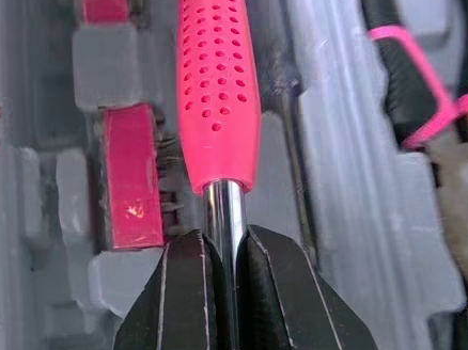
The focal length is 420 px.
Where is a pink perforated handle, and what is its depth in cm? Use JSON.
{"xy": [218, 96], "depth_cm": 10.0}
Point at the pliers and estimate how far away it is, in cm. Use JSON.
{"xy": [459, 131], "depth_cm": 13.8}
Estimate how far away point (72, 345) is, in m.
0.136
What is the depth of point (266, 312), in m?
0.066
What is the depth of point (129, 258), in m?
0.129
